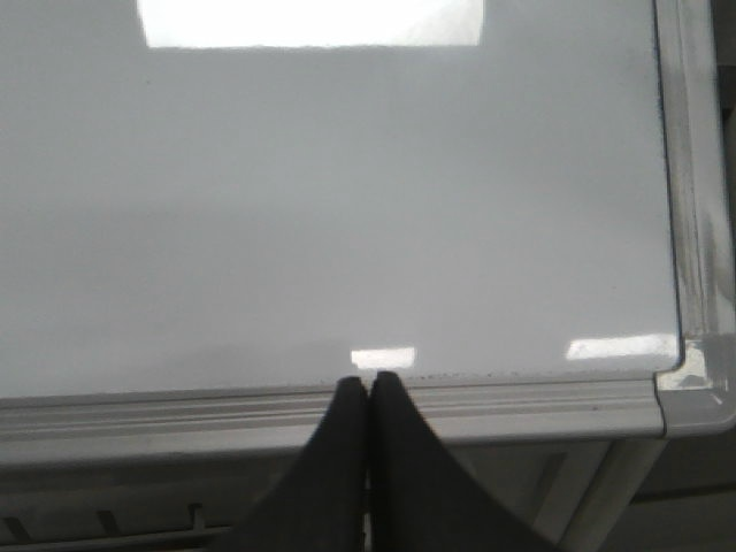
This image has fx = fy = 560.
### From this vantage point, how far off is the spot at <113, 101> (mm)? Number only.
179

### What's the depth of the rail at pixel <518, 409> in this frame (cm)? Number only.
18.0

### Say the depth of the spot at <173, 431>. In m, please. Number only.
0.170

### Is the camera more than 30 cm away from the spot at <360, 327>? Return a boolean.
False

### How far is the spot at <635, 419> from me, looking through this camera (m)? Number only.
0.189

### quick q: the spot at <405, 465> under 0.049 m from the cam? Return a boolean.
False

